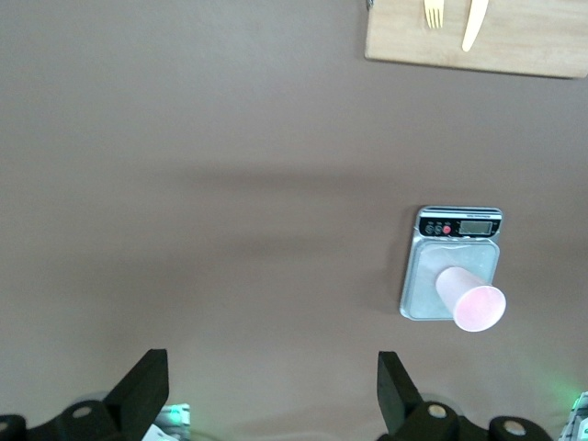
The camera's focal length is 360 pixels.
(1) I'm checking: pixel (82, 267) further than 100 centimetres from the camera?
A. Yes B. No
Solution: B
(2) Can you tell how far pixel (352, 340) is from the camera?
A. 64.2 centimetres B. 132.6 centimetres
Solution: A
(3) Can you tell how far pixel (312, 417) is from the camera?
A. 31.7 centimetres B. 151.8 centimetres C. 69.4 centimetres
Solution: C
